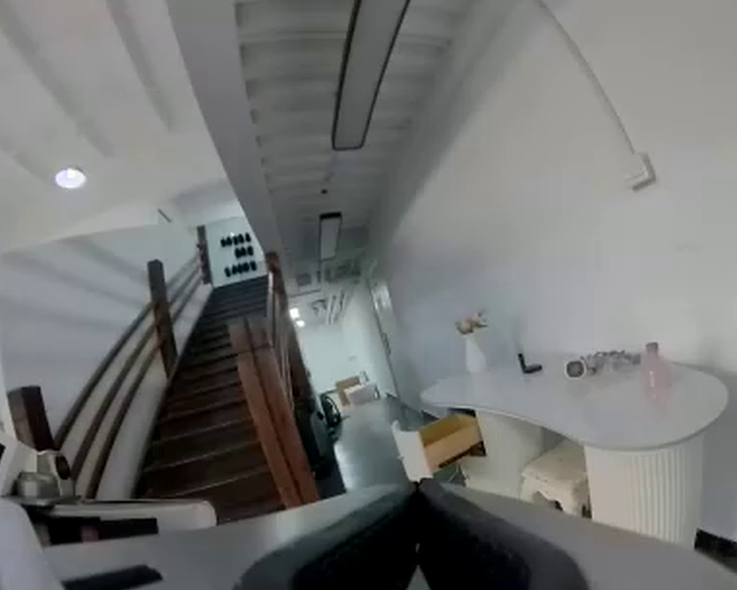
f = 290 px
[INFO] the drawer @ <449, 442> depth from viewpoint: 0.948 m
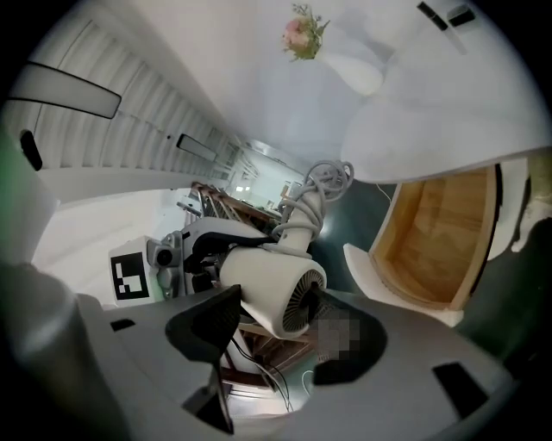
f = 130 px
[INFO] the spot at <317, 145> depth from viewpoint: 1.382 m
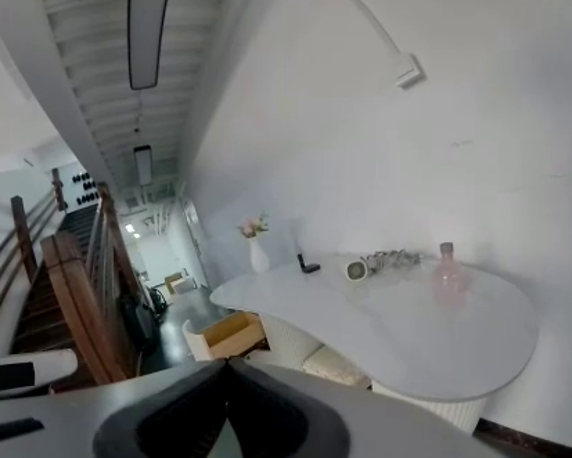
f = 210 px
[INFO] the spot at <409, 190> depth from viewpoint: 0.716 m
